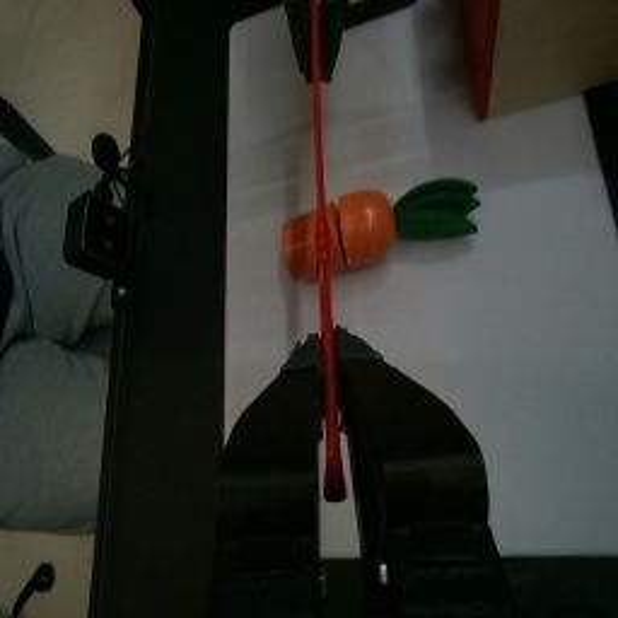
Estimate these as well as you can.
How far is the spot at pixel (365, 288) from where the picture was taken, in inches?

11.0 inches from the camera.

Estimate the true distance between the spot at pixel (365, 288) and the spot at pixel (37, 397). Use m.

Somewhere around 0.419 meters.

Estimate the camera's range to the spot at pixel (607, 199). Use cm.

Roughly 24.6 centimeters from the viewpoint.

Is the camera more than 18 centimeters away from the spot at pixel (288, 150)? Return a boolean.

true

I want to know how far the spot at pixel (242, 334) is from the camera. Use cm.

Looks like 29.8 centimeters.

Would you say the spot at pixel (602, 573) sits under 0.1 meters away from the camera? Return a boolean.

false

